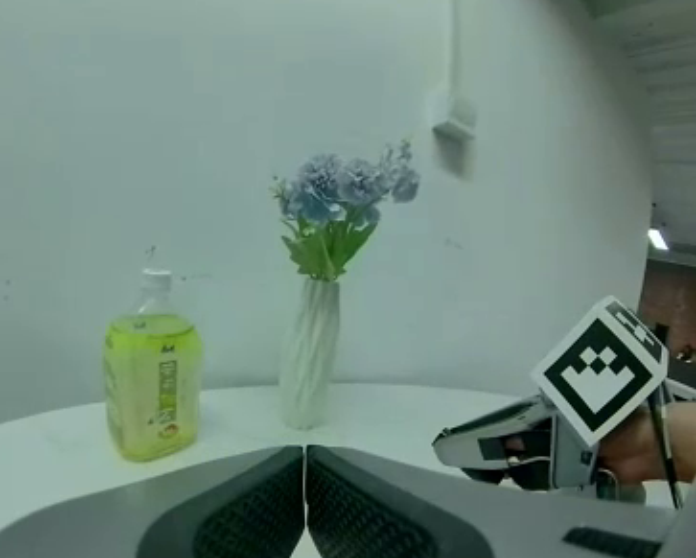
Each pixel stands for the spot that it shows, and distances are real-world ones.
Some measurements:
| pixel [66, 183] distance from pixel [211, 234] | 25.1 centimetres |
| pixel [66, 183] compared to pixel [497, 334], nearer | Pixel [66, 183] |
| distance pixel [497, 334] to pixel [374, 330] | 40.5 centimetres |
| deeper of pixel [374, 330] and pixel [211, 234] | Pixel [374, 330] |
